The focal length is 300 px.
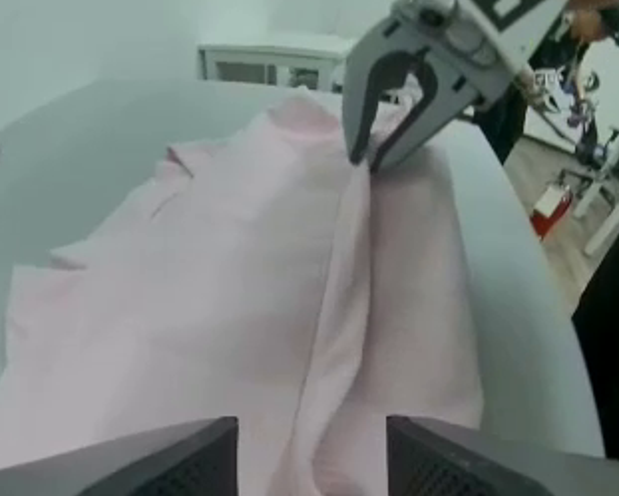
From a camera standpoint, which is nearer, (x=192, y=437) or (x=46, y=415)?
(x=192, y=437)

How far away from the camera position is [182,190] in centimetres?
29.2

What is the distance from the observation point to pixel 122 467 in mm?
49

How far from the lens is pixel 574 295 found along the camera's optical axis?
1246 millimetres

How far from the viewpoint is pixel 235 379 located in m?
0.156

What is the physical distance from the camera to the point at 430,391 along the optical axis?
0.501 ft

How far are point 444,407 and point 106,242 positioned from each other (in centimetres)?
28.0

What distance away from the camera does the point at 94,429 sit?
12.4 centimetres

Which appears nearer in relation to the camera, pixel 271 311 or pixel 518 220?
pixel 271 311

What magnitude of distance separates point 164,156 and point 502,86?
1.202ft

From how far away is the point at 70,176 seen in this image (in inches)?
12.64

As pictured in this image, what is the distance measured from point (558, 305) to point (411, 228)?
175 mm

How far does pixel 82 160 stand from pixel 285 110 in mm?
288

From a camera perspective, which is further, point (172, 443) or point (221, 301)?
point (221, 301)

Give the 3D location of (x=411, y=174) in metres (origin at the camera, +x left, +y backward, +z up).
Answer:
(-0.084, -0.242, 0.062)

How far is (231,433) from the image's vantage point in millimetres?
81

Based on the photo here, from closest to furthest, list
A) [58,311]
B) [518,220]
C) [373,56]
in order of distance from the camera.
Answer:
[58,311] < [373,56] < [518,220]

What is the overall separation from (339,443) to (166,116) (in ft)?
1.754

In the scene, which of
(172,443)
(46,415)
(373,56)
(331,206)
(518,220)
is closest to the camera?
(172,443)

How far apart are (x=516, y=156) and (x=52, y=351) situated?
11.125 feet

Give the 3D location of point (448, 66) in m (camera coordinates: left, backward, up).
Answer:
(-0.103, -0.199, 0.138)

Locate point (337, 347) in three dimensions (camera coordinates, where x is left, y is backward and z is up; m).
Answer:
(-0.016, -0.161, -0.055)

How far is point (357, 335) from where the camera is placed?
16.5cm
